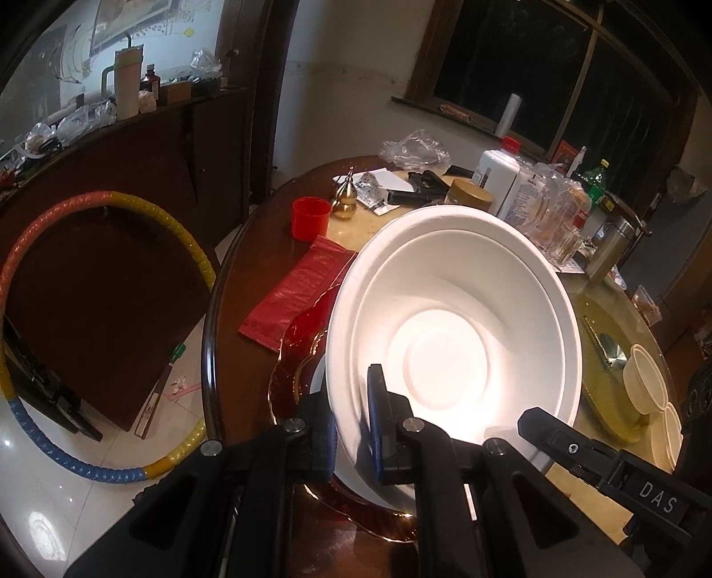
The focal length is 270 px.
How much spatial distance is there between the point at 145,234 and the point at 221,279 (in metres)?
0.652

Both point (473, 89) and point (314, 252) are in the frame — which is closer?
point (314, 252)

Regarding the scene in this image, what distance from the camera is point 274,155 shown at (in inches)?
64.49

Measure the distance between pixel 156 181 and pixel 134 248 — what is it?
260mm

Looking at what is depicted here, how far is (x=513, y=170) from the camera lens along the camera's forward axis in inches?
12.71

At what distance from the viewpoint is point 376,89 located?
1.204 metres

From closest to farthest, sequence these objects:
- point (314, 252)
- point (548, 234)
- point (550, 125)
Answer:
point (314, 252), point (548, 234), point (550, 125)

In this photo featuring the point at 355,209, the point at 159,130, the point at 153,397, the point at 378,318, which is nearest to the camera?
the point at 378,318

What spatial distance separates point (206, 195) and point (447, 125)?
4.273ft

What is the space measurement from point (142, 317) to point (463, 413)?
0.982 metres

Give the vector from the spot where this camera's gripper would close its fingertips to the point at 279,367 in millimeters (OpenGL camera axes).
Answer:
(-44, -5, -28)

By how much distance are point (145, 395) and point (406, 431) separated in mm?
1112

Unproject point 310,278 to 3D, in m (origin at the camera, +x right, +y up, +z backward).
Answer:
(-0.046, 0.025, -0.296)

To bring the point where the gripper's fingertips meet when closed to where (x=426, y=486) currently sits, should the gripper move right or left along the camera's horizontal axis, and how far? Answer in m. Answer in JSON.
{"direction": "right", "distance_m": 0.018}

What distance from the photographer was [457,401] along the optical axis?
146 millimetres

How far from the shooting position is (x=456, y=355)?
15.4 centimetres

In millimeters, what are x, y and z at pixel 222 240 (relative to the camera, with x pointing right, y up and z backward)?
(-704, 327, -1340)

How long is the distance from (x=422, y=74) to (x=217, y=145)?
43.78 inches

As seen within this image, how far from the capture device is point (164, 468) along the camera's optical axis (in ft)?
2.026

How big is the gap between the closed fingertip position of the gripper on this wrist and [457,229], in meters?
0.090

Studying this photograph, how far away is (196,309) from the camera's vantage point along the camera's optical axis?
1.033 metres

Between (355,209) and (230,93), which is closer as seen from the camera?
(355,209)

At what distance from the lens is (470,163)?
135.5 cm

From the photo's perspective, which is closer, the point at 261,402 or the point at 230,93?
the point at 261,402

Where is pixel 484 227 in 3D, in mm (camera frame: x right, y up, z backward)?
(70, 39, -131)

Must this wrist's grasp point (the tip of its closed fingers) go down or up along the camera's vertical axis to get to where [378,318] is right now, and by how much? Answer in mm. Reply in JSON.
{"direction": "up", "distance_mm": 26}

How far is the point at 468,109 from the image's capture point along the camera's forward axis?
47.87 inches
